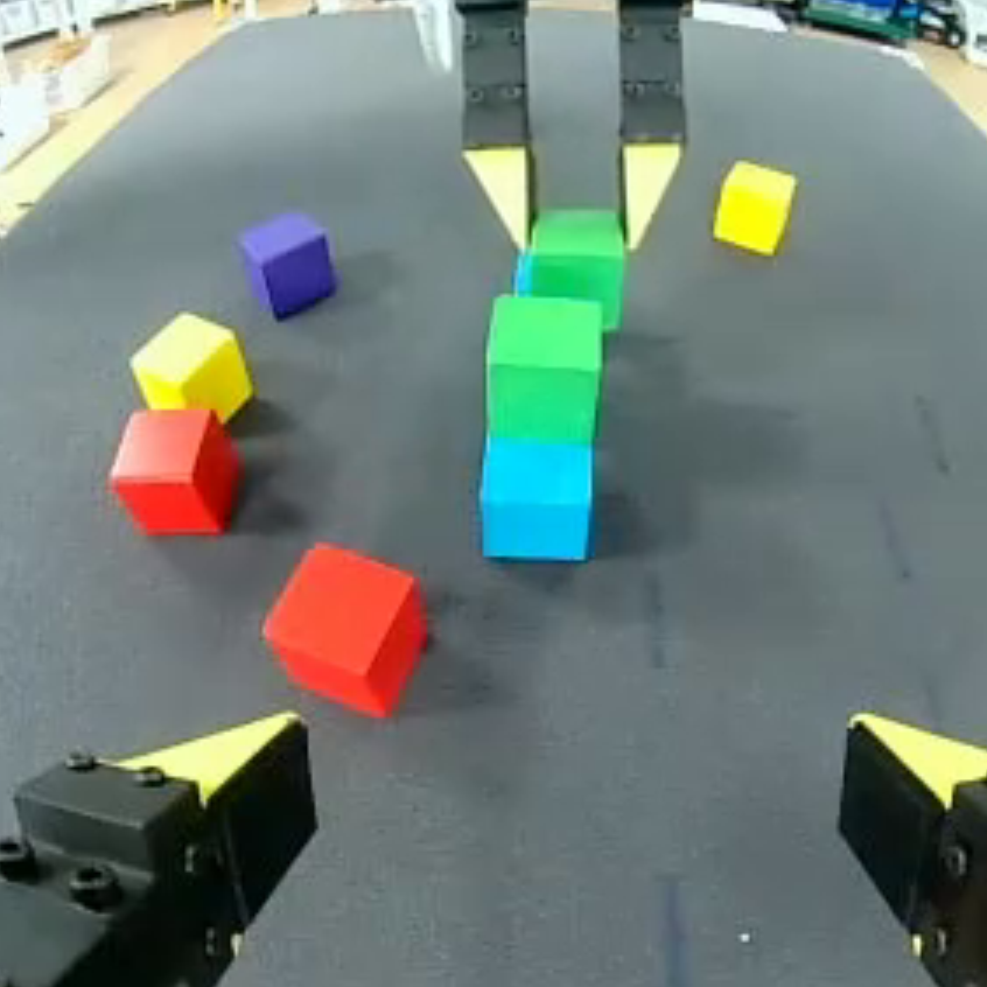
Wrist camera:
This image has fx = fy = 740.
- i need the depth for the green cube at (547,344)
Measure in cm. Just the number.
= 19.2
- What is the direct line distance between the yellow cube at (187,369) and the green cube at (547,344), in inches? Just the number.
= 5.0
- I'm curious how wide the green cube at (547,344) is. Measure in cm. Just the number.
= 3.0
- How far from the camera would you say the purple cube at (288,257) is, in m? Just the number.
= 0.268
